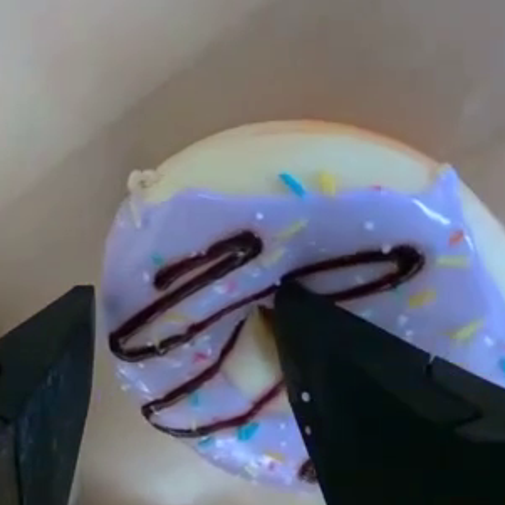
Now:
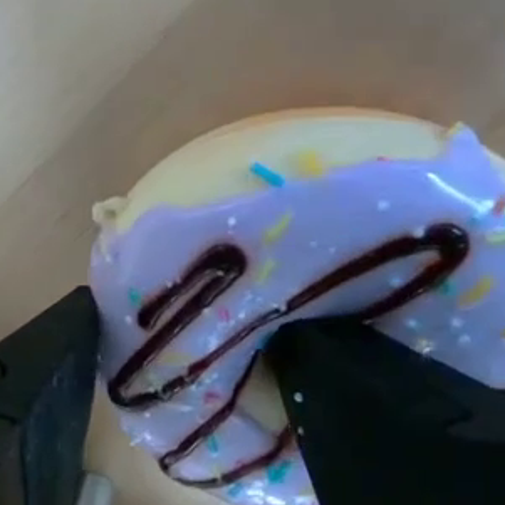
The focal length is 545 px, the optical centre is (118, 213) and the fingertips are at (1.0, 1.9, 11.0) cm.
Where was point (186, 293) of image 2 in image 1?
[204, 264]
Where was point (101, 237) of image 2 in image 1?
[129, 203]
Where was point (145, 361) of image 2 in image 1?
[150, 317]
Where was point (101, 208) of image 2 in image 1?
[137, 178]
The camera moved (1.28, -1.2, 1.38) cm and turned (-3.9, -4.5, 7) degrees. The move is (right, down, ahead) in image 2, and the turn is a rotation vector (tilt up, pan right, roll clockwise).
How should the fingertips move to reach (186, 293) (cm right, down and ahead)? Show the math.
In image 1: (204, 264)
Lens distortion: small
With the camera's turn undone = (204, 264) rotated by (3.9, 4.5, -7) degrees = (251, 214)
Shift in y = 214 - 293 = -79 px
Pixels from centre = 214 - 213 = 1 px
Depth = (focal length × move down - pixels from centre × move ahead) / shift = (545 × (-1.2) - 1 × 1.38) / (-79) = (-654 - 1.38) / (-79) = -655.38 / (-79) = 8.3 cm
Right of the camera = (x - centre x) × depth / focal length = (186 - 118) × 8.3 / 545 = 1.0 cm
Down from the camera = (y - centre y) × depth / focal length = (293 - 213) × 8.3 / 545 = 1.2 cm
From the fingertips = (right, down, depth) - fingertips = (1.0, 1.2, 8.3) - (1.0, 1.9, 11.0) = (0.0, -0.7, -2.7) cm
If I closed now, would that point be between the fingertips? maybe
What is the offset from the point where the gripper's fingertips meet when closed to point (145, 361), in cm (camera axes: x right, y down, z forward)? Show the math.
In image 1: (150, 317)
Lens distortion: small
With the camera's turn undone = (150, 317) rotated by (3.9, 4.5, -7) degrees = (203, 273)
Shift in y = 273 - 361 = -88 px
Pixels from centre = 273 - 213 = 60 px
Depth = (focal length × move down - pixels from centre × move ahead) / shift = (545 × (-1.2) - 60 × 1.38) / (-88) = (-654 - 82.8) / (-88) = -736.8 / (-88) = 8.4 cm
Right of the camera = (x - centre x) × depth / focal length = (145 - 118) × 8.4 / 545 = 0.4 cm
Down from the camera = (y - centre y) × depth / focal length = (361 - 213) × 8.4 / 545 = 2.3 cm
From the fingertips = (right, down, depth) - fingertips = (0.4, 2.3, 8.4) - (1.0, 1.9, 11.0) = (-0.6, 0.4, -2.6) cm
If I closed now, would that point be between the fingertips? maybe
